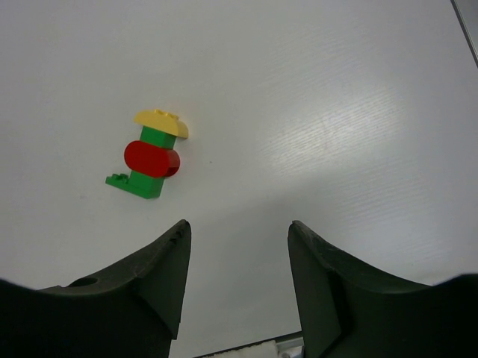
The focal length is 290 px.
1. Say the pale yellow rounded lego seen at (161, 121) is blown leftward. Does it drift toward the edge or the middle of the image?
the edge
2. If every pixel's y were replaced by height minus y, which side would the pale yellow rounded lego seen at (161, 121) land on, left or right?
left
